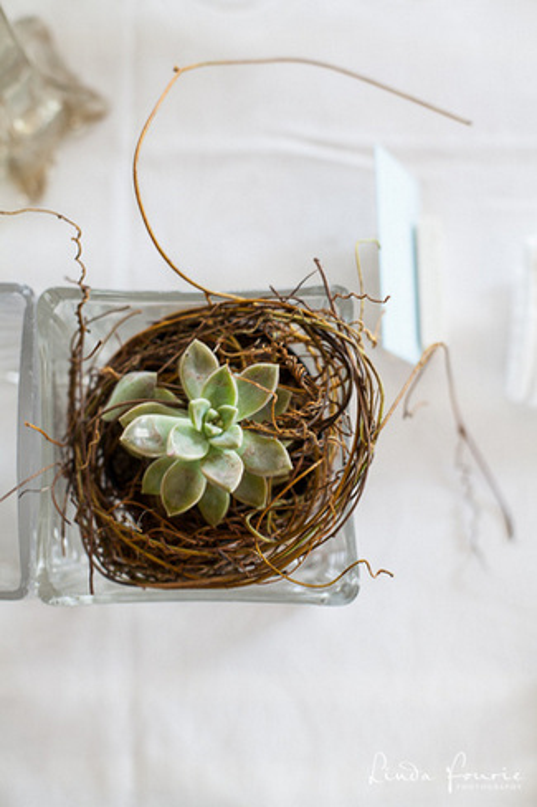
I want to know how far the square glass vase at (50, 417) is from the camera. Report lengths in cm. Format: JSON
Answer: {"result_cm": 42.4}
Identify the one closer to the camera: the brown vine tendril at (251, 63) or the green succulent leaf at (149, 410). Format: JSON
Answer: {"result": "green succulent leaf"}
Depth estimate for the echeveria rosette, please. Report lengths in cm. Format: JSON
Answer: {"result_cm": 37.9}
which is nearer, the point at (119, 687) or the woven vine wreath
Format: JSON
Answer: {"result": "woven vine wreath"}
